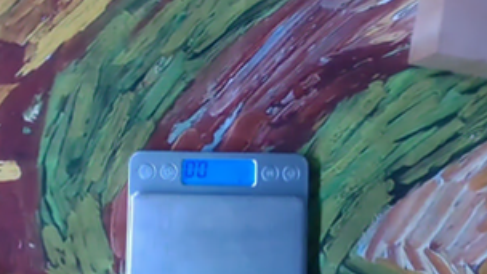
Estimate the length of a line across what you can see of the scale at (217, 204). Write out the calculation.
Real size ≈ 10.4 cm
Edge pixels: (128, 239), (307, 243)
Size in pixels = √((307 - 128)² + (243 - 239)²) = 179 px
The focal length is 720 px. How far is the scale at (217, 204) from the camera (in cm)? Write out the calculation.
Distance from the camera = focal length · real size / size in pixels = 720 · 10.4 / 179 = 41.8 cm
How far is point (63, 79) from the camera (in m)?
0.43
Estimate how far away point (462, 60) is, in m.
0.39
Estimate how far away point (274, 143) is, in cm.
43.4
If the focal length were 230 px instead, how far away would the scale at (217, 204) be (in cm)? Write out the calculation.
Distance from the camera = focal length · real size / size in pixels = 230 · 10.4 / 179 = 13.4 cm
